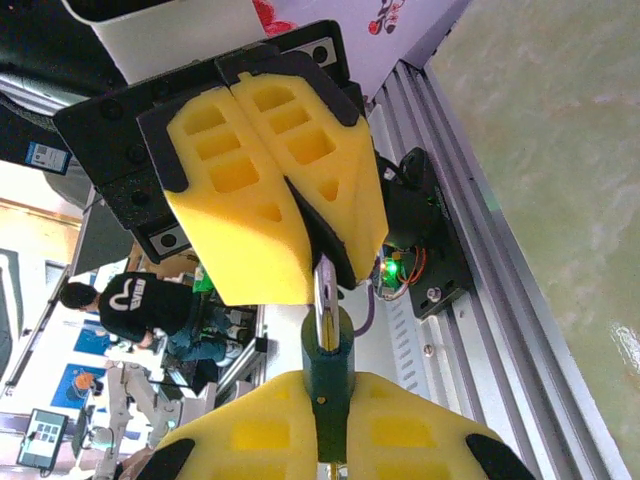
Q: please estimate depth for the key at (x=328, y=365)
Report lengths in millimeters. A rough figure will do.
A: 73 millimeters
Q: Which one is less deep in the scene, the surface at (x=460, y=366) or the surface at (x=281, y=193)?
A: the surface at (x=281, y=193)
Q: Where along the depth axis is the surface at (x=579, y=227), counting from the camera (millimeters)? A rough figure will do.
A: 258 millimeters
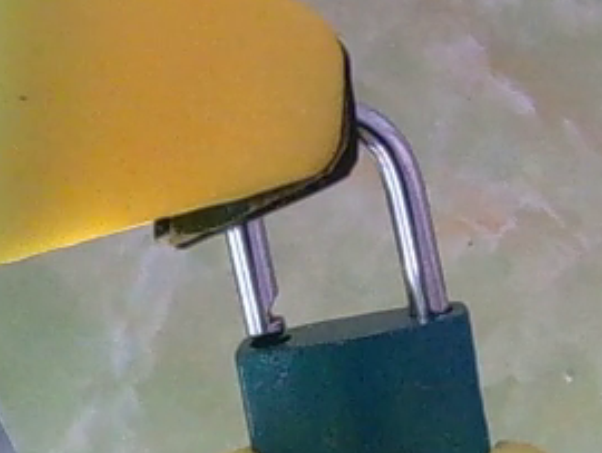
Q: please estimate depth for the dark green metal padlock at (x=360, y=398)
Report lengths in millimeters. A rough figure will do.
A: 85 millimeters
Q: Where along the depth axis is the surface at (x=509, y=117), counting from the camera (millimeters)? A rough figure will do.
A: 243 millimeters
